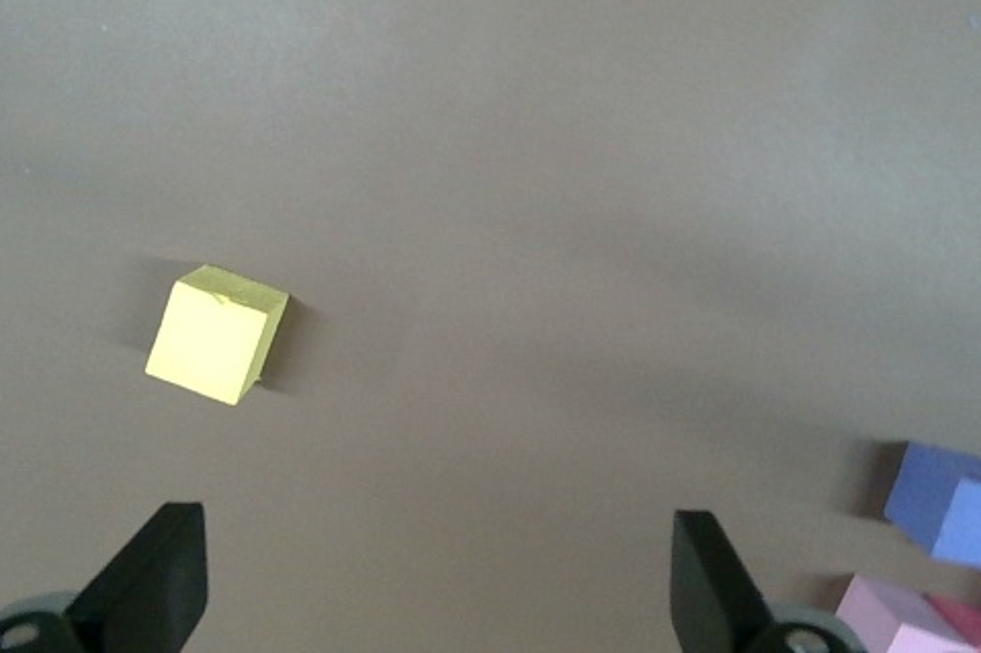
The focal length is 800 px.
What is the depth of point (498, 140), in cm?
52.4
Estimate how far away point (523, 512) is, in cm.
56.9
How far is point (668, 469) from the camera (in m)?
0.57
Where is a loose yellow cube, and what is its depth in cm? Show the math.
Pixel: (216, 336)
Opposite edges: (195, 391), (237, 276)
Apparent size = sqrt((237 - 195)^2 + (391 - 276)^2) = 122 px
Real size: about 7.7 cm
Distance = focal length * real size / apparent size = 800 * 7.7 / 122 = 50.5 cm
